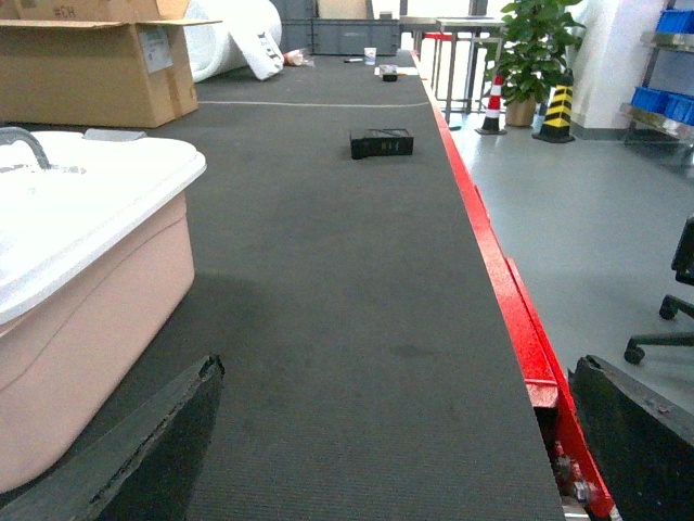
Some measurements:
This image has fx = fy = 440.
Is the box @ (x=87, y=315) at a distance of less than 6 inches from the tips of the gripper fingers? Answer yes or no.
no

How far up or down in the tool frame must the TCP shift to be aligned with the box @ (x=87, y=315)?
4.4 inches down

